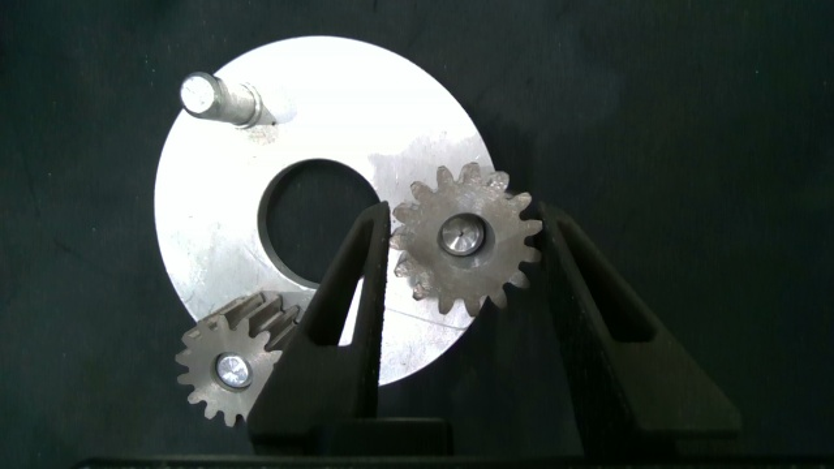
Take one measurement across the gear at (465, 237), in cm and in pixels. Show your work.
True span ≈ 3.7 cm
Endpoints: (463, 301), (469, 163)
Span in pixels = √((469 − 463)² + (301 − 163)²) = 138 px
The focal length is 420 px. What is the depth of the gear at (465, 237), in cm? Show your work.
Distance = focal length × true span / span in pixels = 420 × 3.7 / 138 = 11.3 cm
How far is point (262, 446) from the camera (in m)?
0.07
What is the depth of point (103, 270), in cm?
18.3
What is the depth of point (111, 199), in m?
0.18
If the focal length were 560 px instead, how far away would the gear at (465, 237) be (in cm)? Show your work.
Distance = focal length × true span / span in pixels = 560 × 3.7 / 138 = 15.0 cm
